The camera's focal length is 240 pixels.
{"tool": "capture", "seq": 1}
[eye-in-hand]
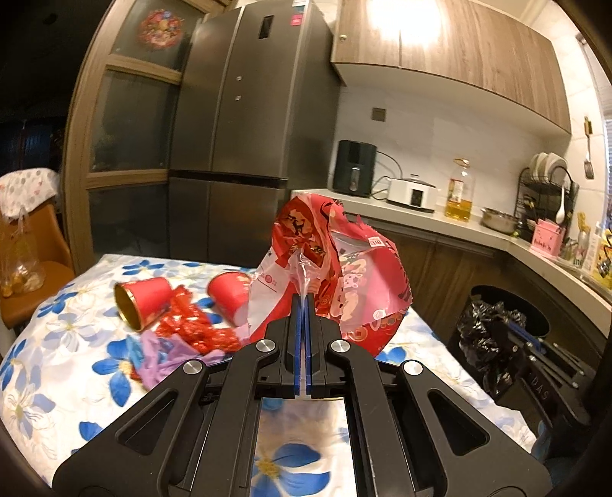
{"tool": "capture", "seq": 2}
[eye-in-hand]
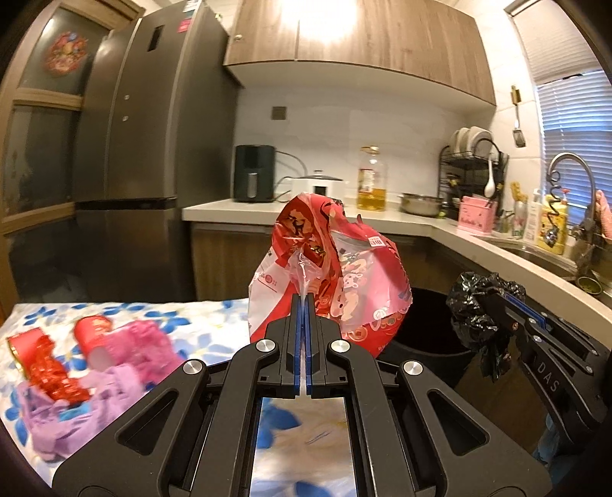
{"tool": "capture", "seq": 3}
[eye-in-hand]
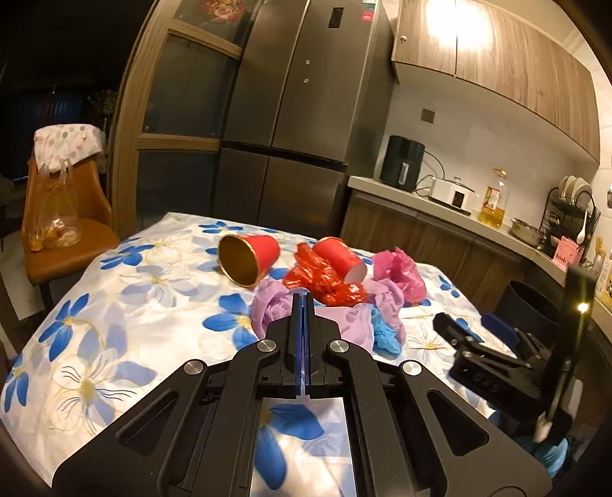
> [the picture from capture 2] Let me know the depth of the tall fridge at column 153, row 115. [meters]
Approx. 0.633 metres
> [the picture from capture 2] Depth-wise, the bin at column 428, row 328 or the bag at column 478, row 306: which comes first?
The bag
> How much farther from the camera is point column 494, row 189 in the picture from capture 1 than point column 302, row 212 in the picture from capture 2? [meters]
0.928 metres
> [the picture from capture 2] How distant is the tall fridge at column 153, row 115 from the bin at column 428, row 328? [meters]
Approx. 1.075 metres
